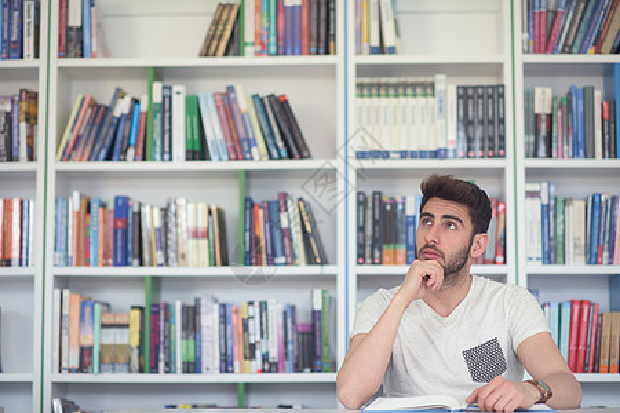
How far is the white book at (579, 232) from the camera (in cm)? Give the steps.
Edges: (579, 199), (579, 264)
True size: about 26.2 cm
Apparent size = 264 - 199 = 65 px
Focal length: about 840 px
Distance = focal length * true size / apparent size = 840 * 26.2 / 65 = 338.6 cm
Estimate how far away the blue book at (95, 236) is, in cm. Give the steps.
Edges: (95, 198), (93, 266)
True size: about 28.2 cm
Apparent size = sqrt((95 - 93)^2 + (266 - 198)^2) = 68 px
Distance = focal length * true size / apparent size = 840 * 28.2 / 68 = 348.4 cm
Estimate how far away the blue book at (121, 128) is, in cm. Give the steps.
Edges: (127, 95), (115, 161)
True size: about 27.7 cm
Apparent size = sqrt((127 - 115)^2 + (161 - 95)^2) = 67 px
Distance = focal length * true size / apparent size = 840 * 27.7 / 67 = 347.3 cm
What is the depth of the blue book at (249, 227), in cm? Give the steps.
Edges: (249, 197), (248, 265)
True size: about 27.9 cm
Apparent size = sqrt((249 - 248)^2 + (265 - 197)^2) = 68 px
Distance = focal length * true size / apparent size = 840 * 27.9 / 68 = 344.6 cm
